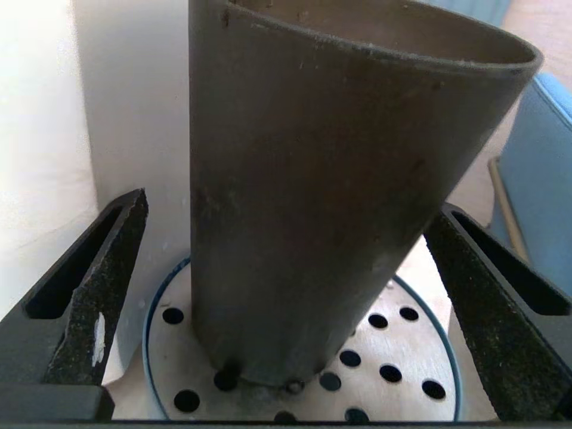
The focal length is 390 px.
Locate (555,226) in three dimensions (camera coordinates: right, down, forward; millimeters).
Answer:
(395, 18, 611)

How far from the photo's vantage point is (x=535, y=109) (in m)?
0.75

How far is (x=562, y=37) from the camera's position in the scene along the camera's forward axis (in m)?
0.92

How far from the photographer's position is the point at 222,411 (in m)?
0.14

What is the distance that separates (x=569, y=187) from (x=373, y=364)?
56.5cm

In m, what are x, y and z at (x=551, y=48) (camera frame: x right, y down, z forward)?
(0.598, -0.376, 0.943)

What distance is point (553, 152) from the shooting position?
649 mm

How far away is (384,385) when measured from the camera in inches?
6.26

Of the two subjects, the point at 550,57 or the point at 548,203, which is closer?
the point at 548,203

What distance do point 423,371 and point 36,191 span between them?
0.16 m

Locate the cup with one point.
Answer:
[319,197]

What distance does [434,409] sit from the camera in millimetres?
153

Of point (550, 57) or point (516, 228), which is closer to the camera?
point (516, 228)

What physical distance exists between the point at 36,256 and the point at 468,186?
120.8cm

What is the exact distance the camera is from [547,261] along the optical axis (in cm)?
61.3

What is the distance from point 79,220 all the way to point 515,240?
0.75m

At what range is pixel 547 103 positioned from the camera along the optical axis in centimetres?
70.0
